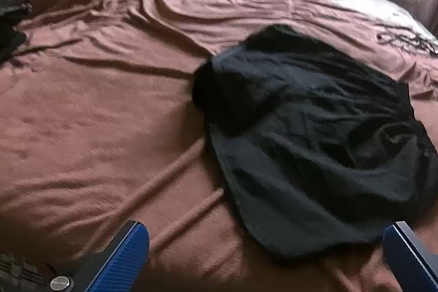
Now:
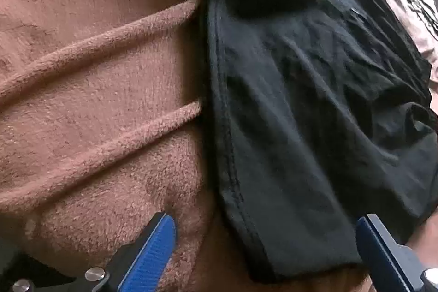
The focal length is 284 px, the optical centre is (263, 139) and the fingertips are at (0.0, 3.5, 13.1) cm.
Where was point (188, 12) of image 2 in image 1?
[201, 146]
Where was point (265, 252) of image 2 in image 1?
[277, 247]
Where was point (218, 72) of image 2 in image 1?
[226, 170]
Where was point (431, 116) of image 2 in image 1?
[412, 126]
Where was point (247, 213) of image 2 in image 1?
[262, 232]
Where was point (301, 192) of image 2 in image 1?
[298, 214]
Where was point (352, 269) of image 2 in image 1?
[356, 251]
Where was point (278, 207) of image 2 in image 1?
[282, 225]
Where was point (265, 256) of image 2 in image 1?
[277, 249]
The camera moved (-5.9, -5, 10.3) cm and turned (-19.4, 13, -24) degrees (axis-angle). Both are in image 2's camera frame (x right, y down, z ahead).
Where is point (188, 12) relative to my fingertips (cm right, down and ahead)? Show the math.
In image 1: (201, 146)
Lens distortion: too large to triangulate
Depth ≈ 14.6 cm
Right of the camera ≈ -4.3 cm
Down from the camera ≈ -7.2 cm
From the fingertips = (right, down, depth) − fingertips = (-4.3, -7.2, 14.6) − (0.0, 3.5, 13.1) = (-4.3, -10.7, 1.5) cm
Would closing now pinch that exact spot? no
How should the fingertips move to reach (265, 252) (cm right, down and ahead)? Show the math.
In image 1: (277, 247)
Lens distortion: small
With the camera's turn undone = (277, 247) rotated by (19.4, -13, 24) degrees = (190, 133)
Parallax in y = 133 − 252 = -119 px
Pixels from centre = 133 − 139 = -6 px
Depth = (focal length × move down − pixels from centre × move ahead) ÷ parallax = (284 × (-5) − (-6) × 10.3) ÷ (-119) = (-1420 − (-61.8)) ÷ (-119) = -1358.2 ÷ (-119) = 11.4 cm
Right of the camera ≈ 0.1 cm
Down from the camera ≈ 4.8 cm
From the fingertips = (right, down, depth) − fingertips = (0.1, 4.8, 11.4) − (0.0, 3.5, 13.1) = (0.1, 1.3, -1.7) cm
Would closing now pinch that exact spot? yes
